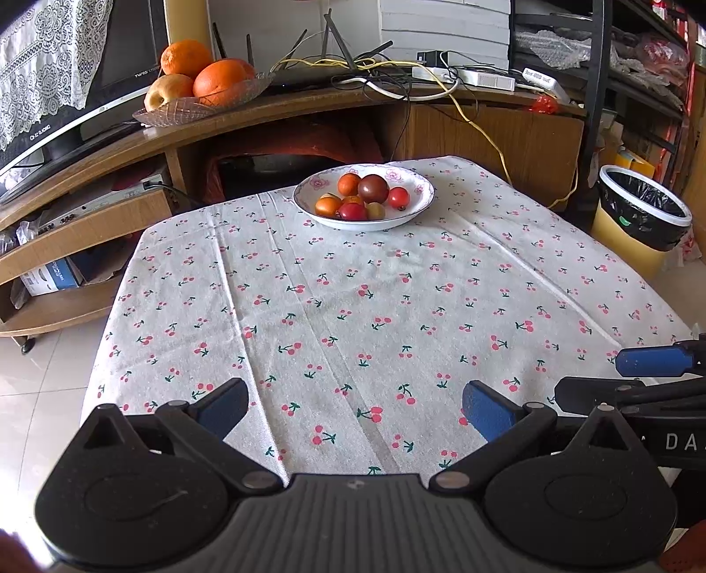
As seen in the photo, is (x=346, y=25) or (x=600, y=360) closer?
(x=600, y=360)

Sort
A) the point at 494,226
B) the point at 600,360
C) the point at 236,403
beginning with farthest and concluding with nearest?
the point at 494,226 > the point at 600,360 > the point at 236,403

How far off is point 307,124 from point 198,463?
630 millimetres

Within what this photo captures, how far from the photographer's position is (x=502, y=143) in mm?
546

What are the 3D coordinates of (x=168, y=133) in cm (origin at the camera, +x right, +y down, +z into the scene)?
(-27.2, -25.2, 37.8)

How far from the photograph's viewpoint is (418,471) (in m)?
0.184

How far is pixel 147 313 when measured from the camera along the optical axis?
0.959 feet

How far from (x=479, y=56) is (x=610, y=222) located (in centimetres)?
57.9

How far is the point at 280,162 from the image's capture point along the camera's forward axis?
559mm

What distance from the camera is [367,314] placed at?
0.290 meters

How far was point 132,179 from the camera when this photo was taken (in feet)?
1.458

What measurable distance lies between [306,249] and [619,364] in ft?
1.072

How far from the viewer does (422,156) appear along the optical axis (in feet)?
1.800

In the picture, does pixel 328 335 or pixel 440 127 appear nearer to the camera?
pixel 328 335

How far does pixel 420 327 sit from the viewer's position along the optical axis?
27.7 cm

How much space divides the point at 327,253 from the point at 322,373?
0.161 m

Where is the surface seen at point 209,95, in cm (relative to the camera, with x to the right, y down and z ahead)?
(-20.3, -29.4, 35.9)

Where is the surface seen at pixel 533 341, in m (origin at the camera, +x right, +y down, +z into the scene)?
(0.155, 0.032, 0.254)

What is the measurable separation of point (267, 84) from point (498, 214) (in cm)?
40.7

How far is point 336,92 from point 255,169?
0.215m

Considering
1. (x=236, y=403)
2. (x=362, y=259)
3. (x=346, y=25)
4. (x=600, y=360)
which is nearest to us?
(x=236, y=403)

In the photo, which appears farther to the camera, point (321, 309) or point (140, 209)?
point (140, 209)

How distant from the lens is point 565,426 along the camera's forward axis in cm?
7.7
